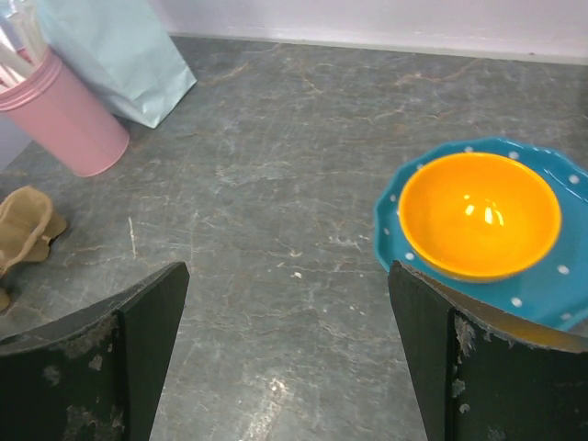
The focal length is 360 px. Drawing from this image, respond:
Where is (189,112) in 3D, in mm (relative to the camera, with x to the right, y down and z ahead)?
(-161, -171, 562)

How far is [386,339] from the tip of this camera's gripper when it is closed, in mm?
197

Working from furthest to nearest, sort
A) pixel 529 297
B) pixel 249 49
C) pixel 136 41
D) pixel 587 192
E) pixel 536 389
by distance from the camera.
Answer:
pixel 249 49, pixel 136 41, pixel 587 192, pixel 529 297, pixel 536 389

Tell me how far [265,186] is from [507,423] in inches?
15.10

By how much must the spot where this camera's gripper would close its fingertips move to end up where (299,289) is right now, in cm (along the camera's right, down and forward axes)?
(0.9, 4.7, 20.6)

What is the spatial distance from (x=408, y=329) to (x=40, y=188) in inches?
24.97

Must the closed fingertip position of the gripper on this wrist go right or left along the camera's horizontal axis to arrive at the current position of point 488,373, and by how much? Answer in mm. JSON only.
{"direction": "right", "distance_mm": 44}

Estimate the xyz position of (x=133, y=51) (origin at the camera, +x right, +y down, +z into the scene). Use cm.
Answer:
(-22.1, -23.5, 49.4)

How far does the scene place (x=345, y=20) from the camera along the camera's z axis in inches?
21.26

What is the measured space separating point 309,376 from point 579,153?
33.3cm

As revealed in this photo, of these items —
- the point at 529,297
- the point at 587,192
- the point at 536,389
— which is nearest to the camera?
the point at 536,389

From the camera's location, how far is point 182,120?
556 millimetres

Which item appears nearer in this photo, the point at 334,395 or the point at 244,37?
the point at 334,395

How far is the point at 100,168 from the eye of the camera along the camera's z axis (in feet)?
1.78

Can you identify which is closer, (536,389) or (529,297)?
(536,389)

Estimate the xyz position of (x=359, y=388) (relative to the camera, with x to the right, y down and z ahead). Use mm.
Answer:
(55, 137, 294)

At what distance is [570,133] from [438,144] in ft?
0.41

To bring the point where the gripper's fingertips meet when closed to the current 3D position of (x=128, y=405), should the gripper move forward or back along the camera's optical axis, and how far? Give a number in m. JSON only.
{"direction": "back", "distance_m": 0.053}

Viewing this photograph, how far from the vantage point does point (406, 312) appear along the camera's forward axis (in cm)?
12.9

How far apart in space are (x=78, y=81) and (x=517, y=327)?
0.57 meters

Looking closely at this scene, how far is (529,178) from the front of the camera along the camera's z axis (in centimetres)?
27.6

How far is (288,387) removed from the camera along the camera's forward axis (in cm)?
31.0

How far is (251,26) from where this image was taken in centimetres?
63.6

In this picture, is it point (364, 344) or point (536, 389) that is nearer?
point (536, 389)

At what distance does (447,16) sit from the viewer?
0.46 m

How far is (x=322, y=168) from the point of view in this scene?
42.7cm

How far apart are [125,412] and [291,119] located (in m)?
0.44
